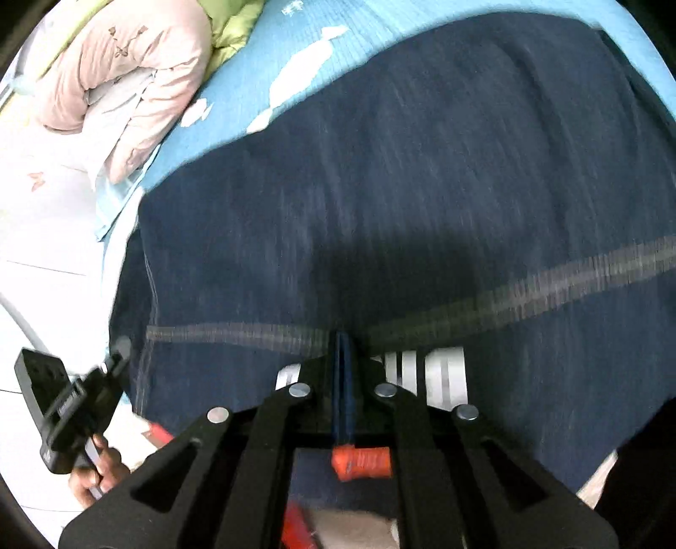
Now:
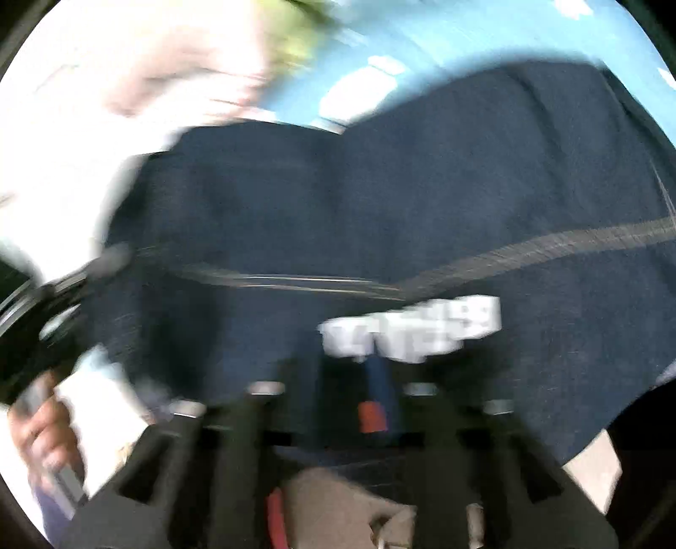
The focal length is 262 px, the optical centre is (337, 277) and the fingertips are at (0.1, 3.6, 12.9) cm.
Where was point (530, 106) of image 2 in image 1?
[515, 78]
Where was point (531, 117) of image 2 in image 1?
[517, 94]
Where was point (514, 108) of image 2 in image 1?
[494, 79]
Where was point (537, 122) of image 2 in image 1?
[526, 102]
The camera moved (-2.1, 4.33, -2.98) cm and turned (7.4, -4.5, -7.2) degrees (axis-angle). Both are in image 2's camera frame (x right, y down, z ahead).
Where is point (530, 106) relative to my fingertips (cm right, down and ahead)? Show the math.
Same point in image 1: (515, 78)
Lens distortion: too large to triangulate
Estimated depth ≈ 14.7 cm
Right of the camera ≈ 17.2 cm
Down from the camera ≈ -15.3 cm
From the fingertips = (right, down, depth) − fingertips = (17.2, -15.3, 14.7) − (0.1, 3.6, 12.9) = (17.1, -18.9, 1.8) cm
Between the fingers? no
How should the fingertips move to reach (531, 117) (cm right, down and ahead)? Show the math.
Same point in image 1: (517, 94)
Lens distortion: too large to triangulate
Estimated depth ≈ 14.5 cm
Right of the camera ≈ 16.6 cm
Down from the camera ≈ -13.7 cm
From the fingertips = (right, down, depth) − fingertips = (16.6, -13.7, 14.5) − (0.1, 3.6, 12.9) = (16.5, -17.3, 1.6) cm
Between the fingers? no
